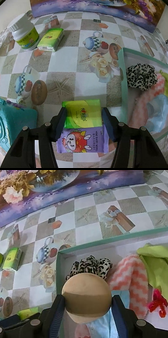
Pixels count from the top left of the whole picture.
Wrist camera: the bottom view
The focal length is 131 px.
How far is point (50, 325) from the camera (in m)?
0.076
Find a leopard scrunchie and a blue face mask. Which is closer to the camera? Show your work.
Leopard scrunchie: pixel (90, 265), depth ≈ 21.6 cm
Blue face mask: pixel (103, 334), depth ≈ 16.7 cm
Compare the depths: 16.7 < 21.6
Closer to the camera: blue face mask
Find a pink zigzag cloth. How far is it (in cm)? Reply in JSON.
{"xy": [126, 277], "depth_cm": 20.1}
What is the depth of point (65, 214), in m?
0.354
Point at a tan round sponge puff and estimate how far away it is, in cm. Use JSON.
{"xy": [86, 297], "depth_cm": 11.4}
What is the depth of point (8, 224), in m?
0.448
